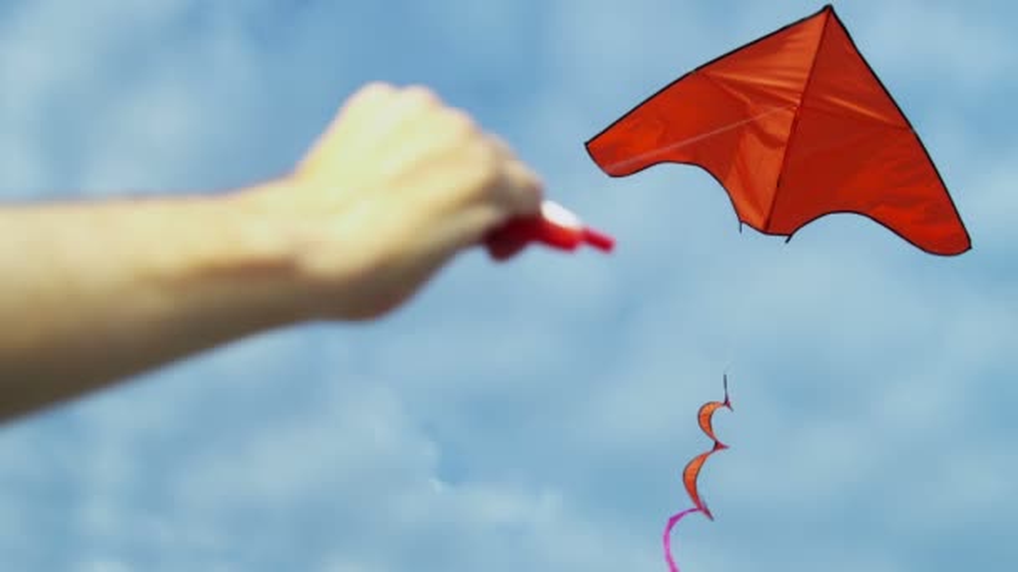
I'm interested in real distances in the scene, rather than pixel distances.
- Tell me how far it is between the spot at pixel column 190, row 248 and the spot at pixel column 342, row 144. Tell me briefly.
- Somewhere around 0.107 m.
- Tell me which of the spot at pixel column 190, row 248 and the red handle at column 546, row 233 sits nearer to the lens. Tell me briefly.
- The spot at pixel column 190, row 248 is nearer.
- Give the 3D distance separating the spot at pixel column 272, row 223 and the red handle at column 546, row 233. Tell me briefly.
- About 0.158 m.
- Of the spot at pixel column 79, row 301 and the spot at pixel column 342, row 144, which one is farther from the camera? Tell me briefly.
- It's the spot at pixel column 342, row 144.
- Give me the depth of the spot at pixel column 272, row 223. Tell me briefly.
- Around 0.680 m.
